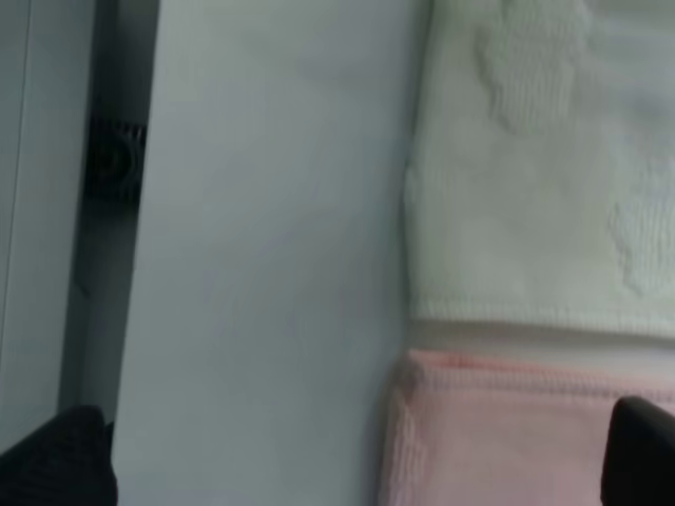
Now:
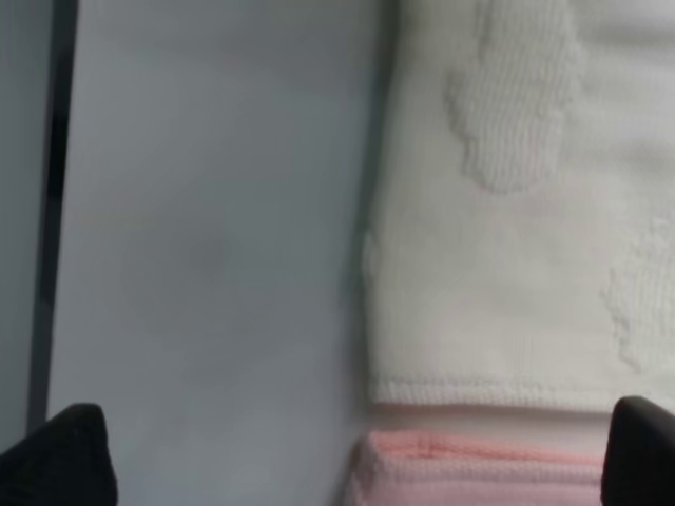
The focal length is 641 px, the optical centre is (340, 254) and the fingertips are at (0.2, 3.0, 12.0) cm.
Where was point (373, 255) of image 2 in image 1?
[414, 187]
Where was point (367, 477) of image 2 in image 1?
[408, 385]
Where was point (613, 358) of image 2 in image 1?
[618, 284]
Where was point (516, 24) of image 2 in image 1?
out of view
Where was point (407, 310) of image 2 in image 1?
[443, 236]
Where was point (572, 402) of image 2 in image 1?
[583, 321]
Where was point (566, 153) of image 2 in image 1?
[576, 101]
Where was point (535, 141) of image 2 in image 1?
[550, 90]
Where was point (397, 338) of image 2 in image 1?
[434, 262]
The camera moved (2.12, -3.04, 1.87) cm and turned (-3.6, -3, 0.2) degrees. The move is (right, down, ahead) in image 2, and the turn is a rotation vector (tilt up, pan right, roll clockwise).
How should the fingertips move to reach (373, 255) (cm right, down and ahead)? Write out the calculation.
Same point in image 1: (414, 187)
Lens distortion: small
Corrected for the turn = (414, 187) rotated by (3.6, 3, -0.2) degrees = (449, 145)
Parallax in y = 145 - 255 = -110 px
Pixels from centre = 145 - 254 = -109 px
Depth = (focal length * move down - pixels from centre * move ahead) / parallax = (641 * (-3.04) - (-109) * 1.87) / (-110) = (-1948.64 - (-203.83)) / (-110) = -1744.81 / (-110) = 15.9 cm
Right of the camera = (x - centre x) * depth / focal length = (373 - 340) * 15.9 / 641 = 0.8 cm
Down from the camera = (y - centre y) * depth / focal length = (255 - 254) * 15.9 / 641 = 0.0 cm
Offset = (right, down, depth) - fingertips = (0.8, 0.0, 15.9) - (0.2, 3.0, 12.0) = (0.6, -3.0, 3.9) cm
Between the fingers? no
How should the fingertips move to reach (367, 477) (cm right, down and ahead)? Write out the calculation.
Same point in image 1: (408, 385)
Lens distortion: small
Corrected for the turn = (408, 385) rotated by (3.6, 3, -0.2) degrees = (442, 344)
Parallax in y = 344 - 477 = -133 px
Pixels from centre = 344 - 254 = 90 px
Depth = (focal length * move down - pixels from centre * move ahead) / parallax = (641 * (-3.04) - 90 * 1.87) / (-133) = (-1948.64 - 168.3) / (-133) = -2116.94 / (-133) = 15.9 cm
Right of the camera = (x - centre x) * depth / focal length = (367 - 340) * 15.9 / 641 = 0.7 cm
Down from the camera = (y - centre y) * depth / focal length = (477 - 254) * 15.9 / 641 = 5.5 cm
Offset = (right, down, depth) - fingertips = (0.7, 5.5, 15.9) - (0.2, 3.0, 12.0) = (0.5, 2.5, 3.9) cm
Between the fingers? no
